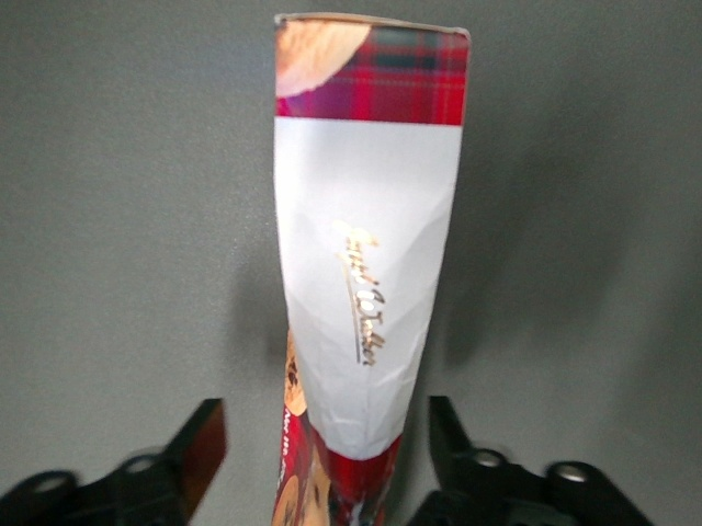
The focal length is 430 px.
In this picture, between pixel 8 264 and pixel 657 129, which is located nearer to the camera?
pixel 657 129

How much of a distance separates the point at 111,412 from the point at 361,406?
0.480ft

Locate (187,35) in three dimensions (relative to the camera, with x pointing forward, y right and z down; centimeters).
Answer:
(15.5, -6.1, -8.6)

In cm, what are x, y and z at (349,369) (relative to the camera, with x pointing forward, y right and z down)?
(10.2, -0.1, 2.4)

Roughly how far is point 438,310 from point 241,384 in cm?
9.1

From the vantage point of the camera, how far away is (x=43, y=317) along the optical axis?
0.183m

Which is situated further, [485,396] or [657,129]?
[485,396]

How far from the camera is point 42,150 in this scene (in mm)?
167

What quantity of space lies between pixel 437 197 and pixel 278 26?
4.9 centimetres

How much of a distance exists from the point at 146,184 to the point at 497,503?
161 mm

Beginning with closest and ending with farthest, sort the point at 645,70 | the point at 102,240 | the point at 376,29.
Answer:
1. the point at 376,29
2. the point at 645,70
3. the point at 102,240

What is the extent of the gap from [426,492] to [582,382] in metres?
0.087

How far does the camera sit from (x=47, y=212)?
173 millimetres

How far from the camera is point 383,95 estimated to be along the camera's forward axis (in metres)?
0.088

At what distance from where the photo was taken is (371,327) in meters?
0.099

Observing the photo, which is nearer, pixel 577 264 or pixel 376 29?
pixel 376 29

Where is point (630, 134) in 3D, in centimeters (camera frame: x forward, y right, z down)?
(15.9, 10.4, -5.1)

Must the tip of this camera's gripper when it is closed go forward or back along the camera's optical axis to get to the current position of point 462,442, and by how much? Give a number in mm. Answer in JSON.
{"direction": "back", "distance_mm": 46}

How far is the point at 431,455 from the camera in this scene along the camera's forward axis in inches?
5.64

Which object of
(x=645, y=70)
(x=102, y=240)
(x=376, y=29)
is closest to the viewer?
(x=376, y=29)

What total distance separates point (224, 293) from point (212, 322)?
0.015m

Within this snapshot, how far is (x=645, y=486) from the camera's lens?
193mm

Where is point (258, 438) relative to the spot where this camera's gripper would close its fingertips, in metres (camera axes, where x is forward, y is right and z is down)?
(0.029, -0.031, 0.025)

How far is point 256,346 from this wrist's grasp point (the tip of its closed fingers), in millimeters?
40

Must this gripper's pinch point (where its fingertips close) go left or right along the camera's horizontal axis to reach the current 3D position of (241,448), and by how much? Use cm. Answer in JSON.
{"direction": "left", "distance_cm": 3.9}

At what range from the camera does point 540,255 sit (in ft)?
0.562

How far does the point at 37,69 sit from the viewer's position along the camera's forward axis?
16.0 cm
